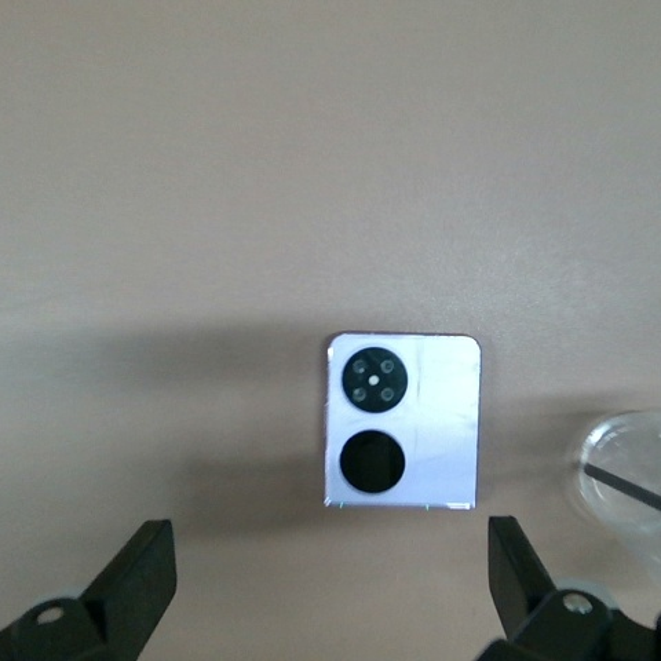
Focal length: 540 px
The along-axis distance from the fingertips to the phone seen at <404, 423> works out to 4.2 inches.
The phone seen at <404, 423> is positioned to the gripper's right.
